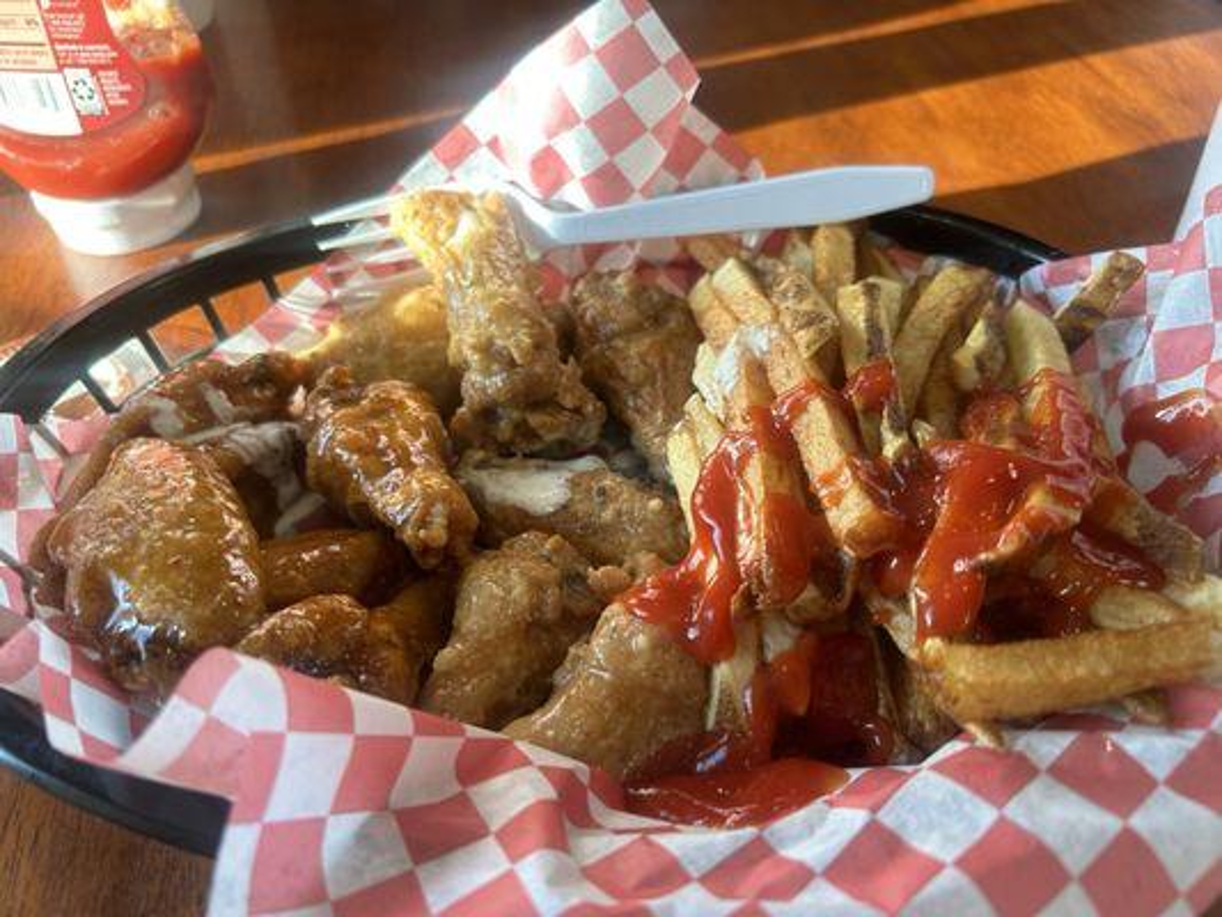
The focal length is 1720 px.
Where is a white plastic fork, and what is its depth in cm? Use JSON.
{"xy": [688, 207], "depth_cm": 41.8}
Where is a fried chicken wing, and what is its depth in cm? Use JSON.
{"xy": [196, 409], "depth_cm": 39.6}
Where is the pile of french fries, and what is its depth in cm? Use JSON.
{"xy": [915, 413], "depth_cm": 36.8}
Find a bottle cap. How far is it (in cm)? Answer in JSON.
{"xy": [124, 216], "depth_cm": 52.0}
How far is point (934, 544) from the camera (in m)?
0.321
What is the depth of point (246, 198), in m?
0.559
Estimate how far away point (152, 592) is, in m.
0.333
